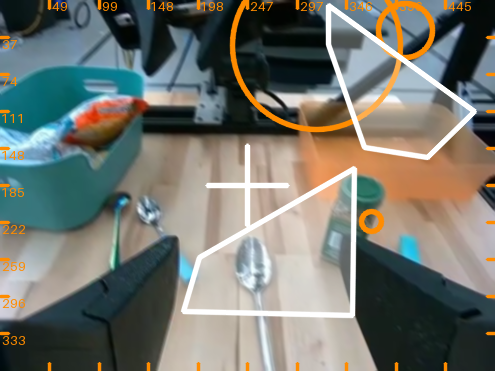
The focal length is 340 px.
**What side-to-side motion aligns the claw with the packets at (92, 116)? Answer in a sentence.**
Relative to the jaws, the side-to-side position of the packets at (92, 116) is 19.3 centimeters left.

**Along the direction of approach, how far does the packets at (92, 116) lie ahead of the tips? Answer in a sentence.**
The remaining forward travel before the fingers are even with the packets at (92, 116) is 35.1 centimeters.

